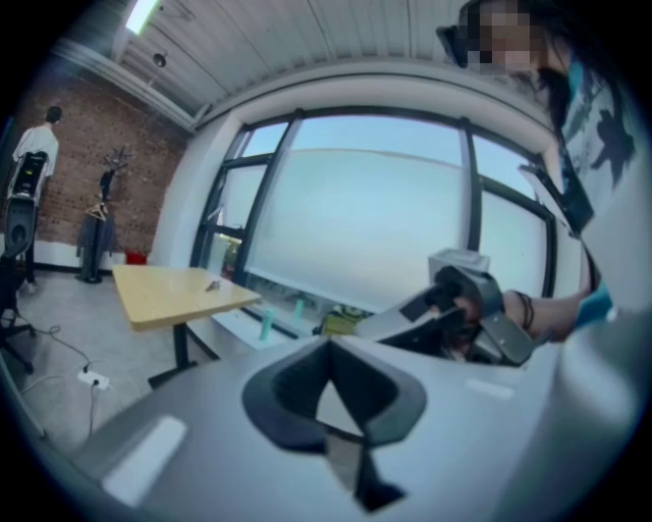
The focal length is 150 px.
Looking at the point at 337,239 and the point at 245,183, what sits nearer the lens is the point at 337,239.
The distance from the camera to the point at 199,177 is 4.7 feet.
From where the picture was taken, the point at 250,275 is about 4.7 feet away.
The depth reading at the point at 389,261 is 3.5 feet.
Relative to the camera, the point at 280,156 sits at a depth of 4.4 feet.
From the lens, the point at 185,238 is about 4.9 feet away.
